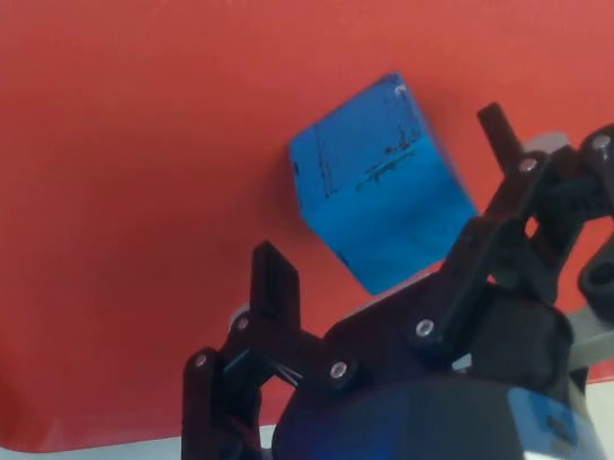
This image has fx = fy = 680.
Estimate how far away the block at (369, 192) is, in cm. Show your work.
Actual span ≈ 4.8 cm
Endpoints: (310, 227), (441, 152)
Span in pixels = sqrt((441 - 310)^2 + (227 - 152)^2) = 151 px
Distance from the camera = focal length * actual span / span in pixels = 680 * 4.8 / 151 = 21.6 cm
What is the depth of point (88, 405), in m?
0.356
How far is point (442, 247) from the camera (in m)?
0.234
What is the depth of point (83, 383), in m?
0.346
